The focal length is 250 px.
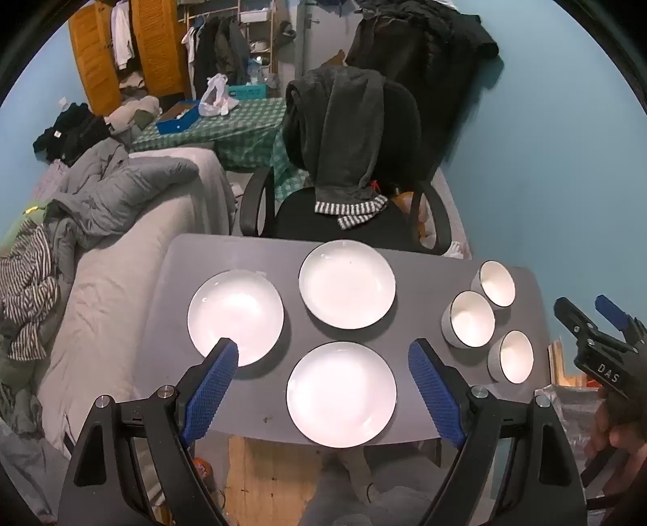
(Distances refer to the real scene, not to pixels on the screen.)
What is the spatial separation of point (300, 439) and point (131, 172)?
3.447 feet

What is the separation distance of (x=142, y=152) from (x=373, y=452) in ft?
5.713

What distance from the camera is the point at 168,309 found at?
42.6 centimetres

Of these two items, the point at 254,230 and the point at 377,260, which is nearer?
the point at 377,260

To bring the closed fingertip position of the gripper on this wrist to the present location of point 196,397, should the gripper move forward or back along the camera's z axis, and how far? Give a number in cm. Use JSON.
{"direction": "back", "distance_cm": 6.0}

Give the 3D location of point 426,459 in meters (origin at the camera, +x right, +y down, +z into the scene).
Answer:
(0.236, 0.424, 0.408)

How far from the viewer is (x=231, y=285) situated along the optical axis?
17.31 inches

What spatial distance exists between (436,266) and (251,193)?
0.528 meters

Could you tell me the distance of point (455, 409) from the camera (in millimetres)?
66

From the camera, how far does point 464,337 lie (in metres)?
0.431

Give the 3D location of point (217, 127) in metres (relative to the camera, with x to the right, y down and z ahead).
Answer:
(-0.662, -0.918, 1.273)

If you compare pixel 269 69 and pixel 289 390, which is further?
pixel 269 69

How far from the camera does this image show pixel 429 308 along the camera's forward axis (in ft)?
1.540

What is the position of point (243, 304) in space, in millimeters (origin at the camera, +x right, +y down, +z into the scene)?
(-144, 59, 434)

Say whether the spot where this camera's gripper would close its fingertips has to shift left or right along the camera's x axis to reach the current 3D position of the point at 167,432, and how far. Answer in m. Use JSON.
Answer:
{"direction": "left", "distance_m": 0.046}

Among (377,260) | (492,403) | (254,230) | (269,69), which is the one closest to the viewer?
(492,403)

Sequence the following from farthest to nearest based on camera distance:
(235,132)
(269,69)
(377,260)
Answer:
(269,69)
(235,132)
(377,260)

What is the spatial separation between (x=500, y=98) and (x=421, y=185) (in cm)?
50.6

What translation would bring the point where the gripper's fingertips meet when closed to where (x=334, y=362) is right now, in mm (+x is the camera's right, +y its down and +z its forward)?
(19, 109, 247)

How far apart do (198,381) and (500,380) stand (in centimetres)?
50.6

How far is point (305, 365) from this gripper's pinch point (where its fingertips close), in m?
0.259

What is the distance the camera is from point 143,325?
2.176 feet

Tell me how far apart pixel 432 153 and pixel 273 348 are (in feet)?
3.820

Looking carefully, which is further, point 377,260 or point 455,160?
point 455,160

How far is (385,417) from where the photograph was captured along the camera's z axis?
329 millimetres

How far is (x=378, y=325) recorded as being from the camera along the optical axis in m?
0.448

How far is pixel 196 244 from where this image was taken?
496 mm
